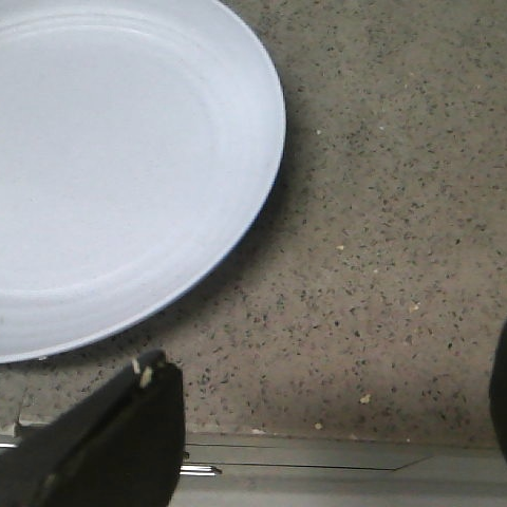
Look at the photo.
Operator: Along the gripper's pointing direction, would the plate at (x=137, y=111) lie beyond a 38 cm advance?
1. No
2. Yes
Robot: 1
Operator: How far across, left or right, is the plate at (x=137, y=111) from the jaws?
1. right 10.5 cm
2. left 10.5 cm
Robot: 2
